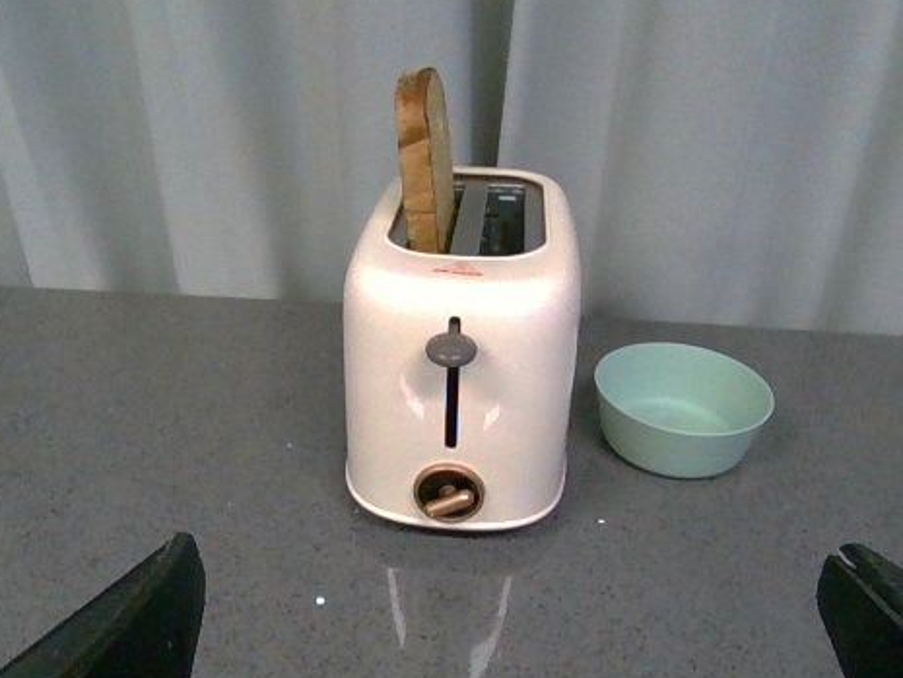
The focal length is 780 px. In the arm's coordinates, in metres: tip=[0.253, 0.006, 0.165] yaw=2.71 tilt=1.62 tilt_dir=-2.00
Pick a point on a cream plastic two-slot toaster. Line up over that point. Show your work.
Cream plastic two-slot toaster: pixel (461, 335)
Where the gripper would land: below the image
Error right in the image ≈ 0.007 m
Error up in the image ≈ 0.261 m
Image right, in the arm's axes = (cos(yaw), sin(yaw)) = (cos(2.71), sin(2.71)) = (-0.908, 0.418)
Image up, in the arm's axes = (-sin(yaw), cos(yaw)) = (-0.418, -0.908)
Move = error right × image right + error up × image up = 0.007 × (-0.908, 0.418) + 0.261 × (-0.418, -0.908) = (-0.115, -0.234) m
Target = tip + move = (0.253, 0.006) + (-0.115, -0.234) = (0.138, -0.228) m
Distance to move = √((-0.115)² + (-0.234)²) = 0.261 m
Already lined up (within 0.02 m)? 0.261 ≥ 0.02, so no
